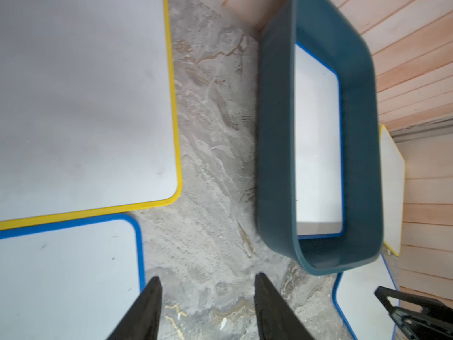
**Question:** Which way and how far, on each of its three axes, should the hand travel to reach the board @ column 59, row 126?
**Answer:** The fingertips need to go 12.2 centimetres left, 5.0 centimetres up and 9.4 centimetres forward.

**Question:** How far must the jaws travel forward to reach the level of the blue-rimmed whiteboard @ column 53, row 280?
**Answer:** 3.4 centimetres along the approach axis.

**Question:** I'm aiming for the blue-rimmed whiteboard @ column 53, row 280: left or right from here?
**Answer:** It's left for the blue-rimmed whiteboard @ column 53, row 280.

